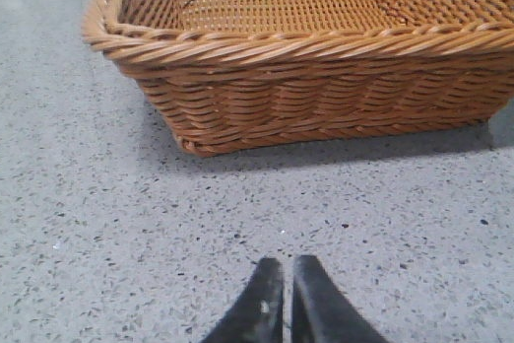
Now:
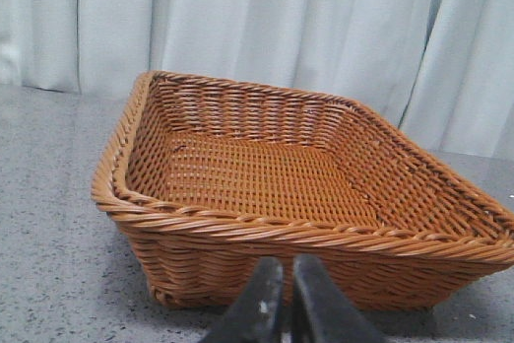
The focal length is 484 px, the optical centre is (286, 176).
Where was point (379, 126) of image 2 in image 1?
out of view
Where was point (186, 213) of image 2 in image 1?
[189, 39]
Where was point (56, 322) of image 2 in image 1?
[87, 183]
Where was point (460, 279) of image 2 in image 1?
out of view
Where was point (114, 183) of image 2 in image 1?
[105, 21]
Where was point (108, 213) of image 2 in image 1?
[103, 53]
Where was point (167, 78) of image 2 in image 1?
out of view
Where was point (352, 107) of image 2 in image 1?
out of view
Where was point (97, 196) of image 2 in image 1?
[88, 36]
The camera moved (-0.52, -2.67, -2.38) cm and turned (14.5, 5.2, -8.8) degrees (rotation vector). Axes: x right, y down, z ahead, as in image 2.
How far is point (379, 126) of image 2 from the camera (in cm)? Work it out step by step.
Match in image 1: out of view, so can't triangulate
Depth by eye ~ 47.2 cm
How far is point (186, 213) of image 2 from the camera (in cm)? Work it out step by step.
Match in image 1: (189, 39)
Lens distortion: small
Corrected for the turn = (189, 39) rotated by (-14.5, -5.2, 8.8) degrees = (160, 147)
Shift in y = 147 - 213 = -66 px
Pixels from centre = 147 - 176 = -29 px
Depth = (focal length * move down - pixels from centre * move ahead) / shift = (484 * (-2.67) - (-29) * (-2.38)) / (-66) = (-1292.28 - 69.02) / (-66) = -1361.3 / (-66) = 20.6 cm
